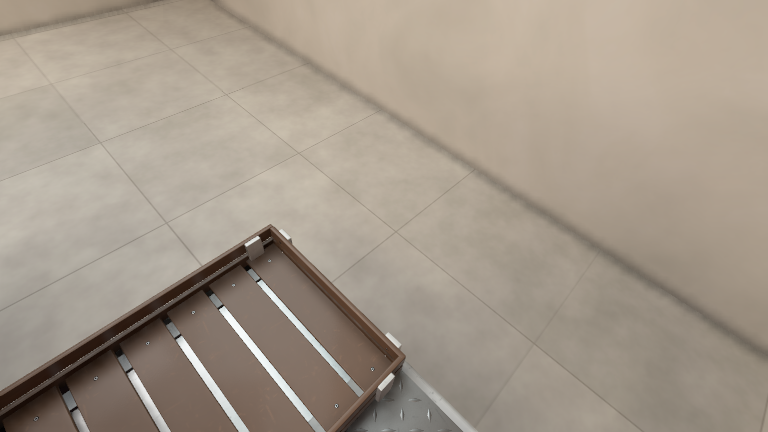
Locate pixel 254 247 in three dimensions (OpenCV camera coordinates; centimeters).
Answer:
(-22.5, 5.5, 63.9)

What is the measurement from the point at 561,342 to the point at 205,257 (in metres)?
0.92

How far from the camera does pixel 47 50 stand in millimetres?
1518

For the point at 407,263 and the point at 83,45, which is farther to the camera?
the point at 83,45

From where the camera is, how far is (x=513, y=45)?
94.8 cm

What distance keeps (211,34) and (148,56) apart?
30.5 centimetres

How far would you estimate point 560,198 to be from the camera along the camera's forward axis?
1.09 metres

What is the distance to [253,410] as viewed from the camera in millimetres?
506

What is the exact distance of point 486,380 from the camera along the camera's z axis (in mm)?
815

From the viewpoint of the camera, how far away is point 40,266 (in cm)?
90.2

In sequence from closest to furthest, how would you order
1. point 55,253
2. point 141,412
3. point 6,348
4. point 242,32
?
point 141,412, point 6,348, point 55,253, point 242,32

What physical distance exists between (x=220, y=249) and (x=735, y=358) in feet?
4.32

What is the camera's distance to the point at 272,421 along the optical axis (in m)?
0.50

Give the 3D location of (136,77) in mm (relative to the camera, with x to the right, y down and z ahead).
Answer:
(-972, -544, 1447)

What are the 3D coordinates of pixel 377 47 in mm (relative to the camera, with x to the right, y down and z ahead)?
(-23, -589, 1286)

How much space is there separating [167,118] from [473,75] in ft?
3.46

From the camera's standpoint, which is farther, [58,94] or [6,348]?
[58,94]

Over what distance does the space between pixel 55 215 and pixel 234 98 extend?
2.254ft

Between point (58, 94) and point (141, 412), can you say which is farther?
point (58, 94)

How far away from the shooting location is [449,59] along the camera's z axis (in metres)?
1.11

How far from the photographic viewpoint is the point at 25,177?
3.536 ft

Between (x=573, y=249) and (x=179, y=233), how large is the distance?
43.67 inches

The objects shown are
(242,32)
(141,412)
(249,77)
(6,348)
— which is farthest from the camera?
(242,32)
